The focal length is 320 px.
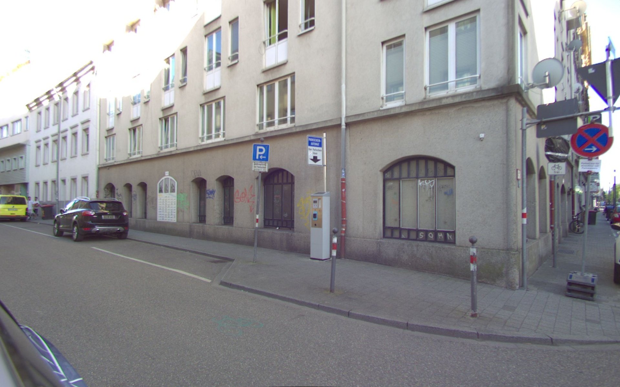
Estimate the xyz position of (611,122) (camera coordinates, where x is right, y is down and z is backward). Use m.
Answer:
(5.11, -1.13, -5.37)

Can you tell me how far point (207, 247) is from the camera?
10.6 metres

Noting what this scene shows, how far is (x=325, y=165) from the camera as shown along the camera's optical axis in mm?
8317

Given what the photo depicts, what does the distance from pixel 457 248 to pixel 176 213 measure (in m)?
11.2

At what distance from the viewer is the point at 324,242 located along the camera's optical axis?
7860 millimetres

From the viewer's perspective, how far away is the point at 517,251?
230 inches

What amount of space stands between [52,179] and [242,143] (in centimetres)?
2293

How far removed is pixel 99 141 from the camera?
19.8 metres

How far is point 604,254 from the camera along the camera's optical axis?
1005 centimetres

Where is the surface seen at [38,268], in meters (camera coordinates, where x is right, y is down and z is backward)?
(-5.91, 1.64, -7.13)

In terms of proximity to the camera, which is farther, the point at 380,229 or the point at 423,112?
the point at 380,229

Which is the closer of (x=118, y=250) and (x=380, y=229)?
(x=380, y=229)

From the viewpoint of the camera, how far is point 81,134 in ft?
71.3

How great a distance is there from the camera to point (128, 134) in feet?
56.2

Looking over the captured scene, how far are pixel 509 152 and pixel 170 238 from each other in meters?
11.8

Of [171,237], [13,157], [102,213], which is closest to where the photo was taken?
[102,213]

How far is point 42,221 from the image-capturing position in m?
24.2

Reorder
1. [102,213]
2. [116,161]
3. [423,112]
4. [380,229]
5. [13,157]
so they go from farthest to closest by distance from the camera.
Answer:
[13,157]
[116,161]
[102,213]
[380,229]
[423,112]

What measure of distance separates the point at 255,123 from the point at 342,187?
408cm

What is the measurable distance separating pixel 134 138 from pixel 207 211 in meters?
6.92

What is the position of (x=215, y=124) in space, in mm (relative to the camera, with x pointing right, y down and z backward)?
(-3418, -2514, -12272)

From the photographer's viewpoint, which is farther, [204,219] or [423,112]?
[204,219]

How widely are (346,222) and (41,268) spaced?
7.04m
